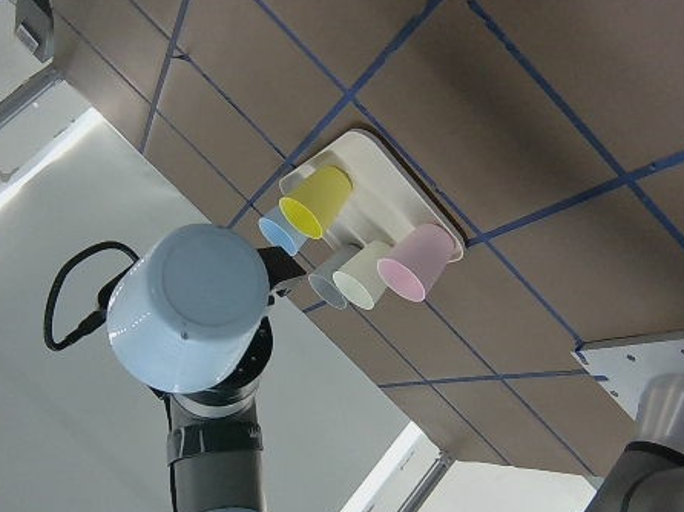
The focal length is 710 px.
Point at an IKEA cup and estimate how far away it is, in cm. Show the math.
Pixel: (416, 261)
Endpoints: (393, 291), (438, 225)
Apparent span = sqrt((438 - 393)^2 + (291 - 225)^2) = 80 px
Physical span ≈ 10.3 cm
Distance from the camera = focal length * physical span / apparent span = 710 * 10.3 / 80 = 91.4 cm
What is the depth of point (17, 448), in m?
2.35
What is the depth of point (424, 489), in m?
1.83
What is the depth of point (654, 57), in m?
0.55
